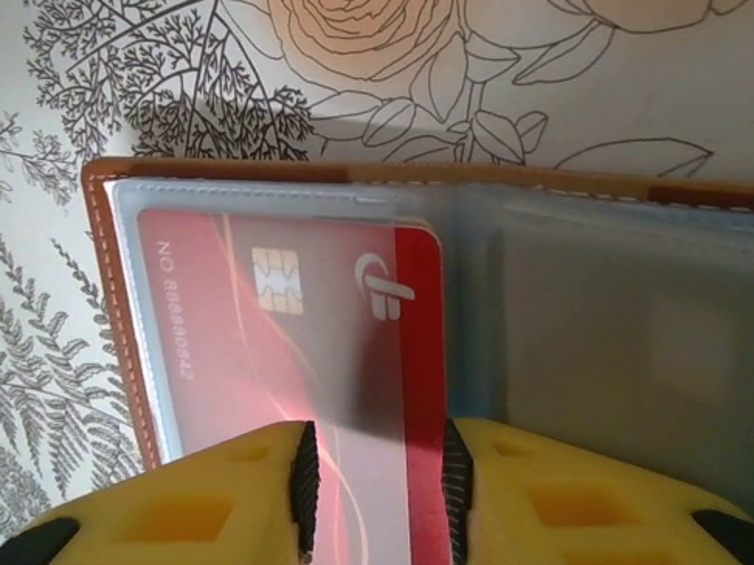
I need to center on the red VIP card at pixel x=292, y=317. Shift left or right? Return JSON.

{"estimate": "left"}

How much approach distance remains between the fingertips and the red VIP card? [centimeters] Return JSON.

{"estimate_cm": 1.1}

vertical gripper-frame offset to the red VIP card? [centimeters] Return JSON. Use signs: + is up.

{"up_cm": 1.6}

